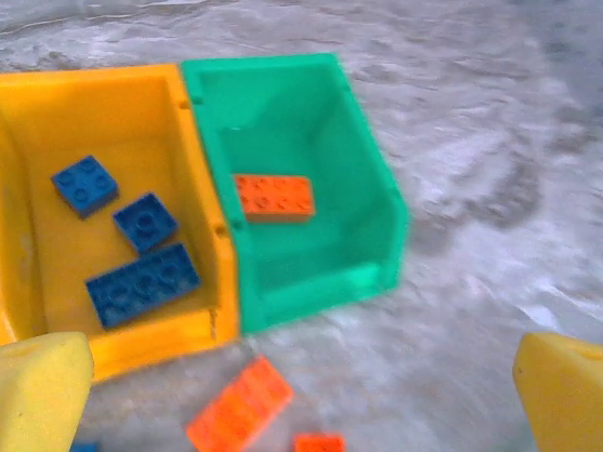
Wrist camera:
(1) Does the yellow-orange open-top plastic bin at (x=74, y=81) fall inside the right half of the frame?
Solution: No
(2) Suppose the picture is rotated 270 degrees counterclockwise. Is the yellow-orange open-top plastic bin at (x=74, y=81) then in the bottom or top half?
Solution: Top
